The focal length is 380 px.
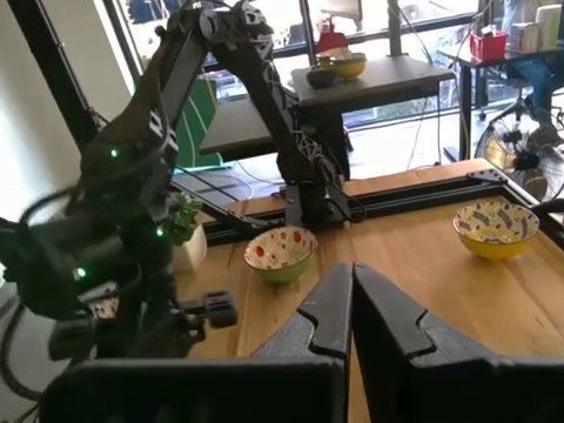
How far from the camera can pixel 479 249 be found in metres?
0.533

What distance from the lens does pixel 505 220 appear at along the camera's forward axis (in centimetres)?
58.1

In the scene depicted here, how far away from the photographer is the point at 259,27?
0.500 metres

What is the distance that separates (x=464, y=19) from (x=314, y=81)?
8.606ft

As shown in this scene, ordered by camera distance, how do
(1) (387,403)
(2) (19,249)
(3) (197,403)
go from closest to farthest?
1. (3) (197,403)
2. (1) (387,403)
3. (2) (19,249)

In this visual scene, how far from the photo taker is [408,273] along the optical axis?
0.576 m

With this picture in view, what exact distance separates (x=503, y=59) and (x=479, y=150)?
51.2 cm

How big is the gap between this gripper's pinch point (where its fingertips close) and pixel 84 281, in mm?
282

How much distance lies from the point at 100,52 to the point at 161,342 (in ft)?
11.584

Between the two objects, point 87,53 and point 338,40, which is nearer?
point 338,40

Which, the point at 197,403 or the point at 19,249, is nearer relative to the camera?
the point at 197,403

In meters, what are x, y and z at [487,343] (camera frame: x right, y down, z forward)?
(0.246, 0.159, 0.433)

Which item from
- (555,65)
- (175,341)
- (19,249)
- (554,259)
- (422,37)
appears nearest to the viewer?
(19,249)

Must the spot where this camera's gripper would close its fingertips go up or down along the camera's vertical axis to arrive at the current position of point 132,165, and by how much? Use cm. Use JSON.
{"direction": "up", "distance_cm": 5.9}

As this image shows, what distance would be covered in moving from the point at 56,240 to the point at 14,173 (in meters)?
3.415

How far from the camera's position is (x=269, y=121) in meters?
0.613

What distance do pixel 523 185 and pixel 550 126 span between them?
15.64 inches

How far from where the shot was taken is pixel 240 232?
2.504ft

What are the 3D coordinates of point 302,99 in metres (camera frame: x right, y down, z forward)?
(0.065, -0.338, 1.145)

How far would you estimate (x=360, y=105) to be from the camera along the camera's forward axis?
1123 millimetres

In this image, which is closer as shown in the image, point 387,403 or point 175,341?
point 387,403

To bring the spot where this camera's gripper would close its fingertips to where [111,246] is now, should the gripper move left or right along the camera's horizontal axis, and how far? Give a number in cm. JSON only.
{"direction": "left", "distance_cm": 16.9}

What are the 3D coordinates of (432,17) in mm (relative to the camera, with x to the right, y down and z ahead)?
(1271, -1638, 3076)

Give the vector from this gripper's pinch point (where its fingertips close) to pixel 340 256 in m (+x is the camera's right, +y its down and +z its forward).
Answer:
(0.081, 0.060, 0.544)

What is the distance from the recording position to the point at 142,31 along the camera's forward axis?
3467 millimetres

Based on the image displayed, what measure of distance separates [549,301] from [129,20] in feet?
12.568

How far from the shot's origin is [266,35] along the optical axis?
1.705 feet
